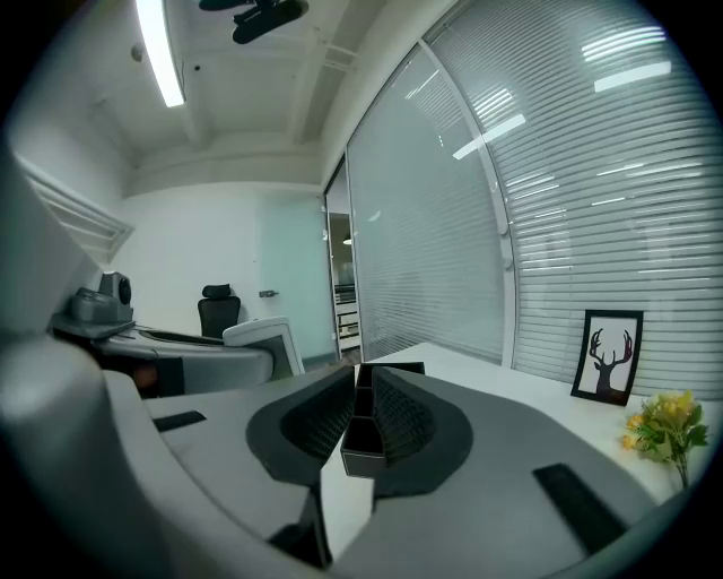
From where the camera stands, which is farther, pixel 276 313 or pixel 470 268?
pixel 276 313

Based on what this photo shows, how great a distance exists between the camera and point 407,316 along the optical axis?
2.920ft

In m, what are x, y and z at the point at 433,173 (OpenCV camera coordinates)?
(0.293, -0.475, 0.627)

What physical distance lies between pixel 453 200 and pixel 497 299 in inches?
15.34

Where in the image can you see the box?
[358, 435]

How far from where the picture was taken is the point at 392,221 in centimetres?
92.6

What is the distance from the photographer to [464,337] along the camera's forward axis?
0.586 m

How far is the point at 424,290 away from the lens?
76.7 centimetres

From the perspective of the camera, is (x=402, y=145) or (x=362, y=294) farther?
(x=362, y=294)

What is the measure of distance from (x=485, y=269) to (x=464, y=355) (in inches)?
12.61

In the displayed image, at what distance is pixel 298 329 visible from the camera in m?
2.118

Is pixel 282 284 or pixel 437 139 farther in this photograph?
pixel 282 284

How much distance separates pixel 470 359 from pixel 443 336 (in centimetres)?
16.6

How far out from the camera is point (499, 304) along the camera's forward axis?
46.1 cm

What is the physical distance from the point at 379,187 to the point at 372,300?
768mm

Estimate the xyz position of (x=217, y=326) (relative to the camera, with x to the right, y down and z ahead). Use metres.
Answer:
(-1.686, 0.477, 1.573)

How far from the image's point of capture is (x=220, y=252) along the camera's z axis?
1.706 metres

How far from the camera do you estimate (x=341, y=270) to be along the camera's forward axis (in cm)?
234.7
